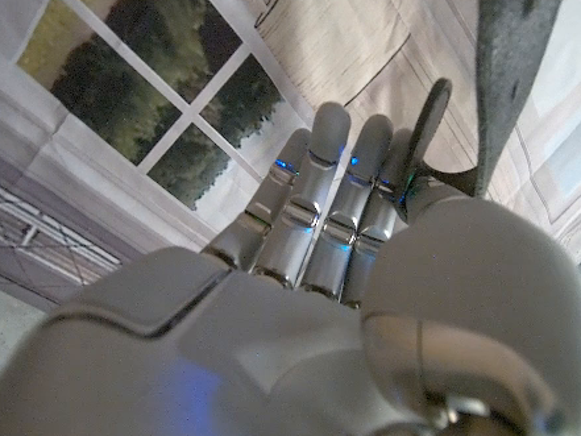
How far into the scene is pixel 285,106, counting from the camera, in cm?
About 32 centimeters
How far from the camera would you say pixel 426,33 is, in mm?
About 270 millimeters
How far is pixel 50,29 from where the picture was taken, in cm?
About 29 centimeters
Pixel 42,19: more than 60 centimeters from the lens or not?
No
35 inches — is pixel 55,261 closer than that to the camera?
Yes
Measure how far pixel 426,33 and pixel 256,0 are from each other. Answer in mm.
About 163 millimeters
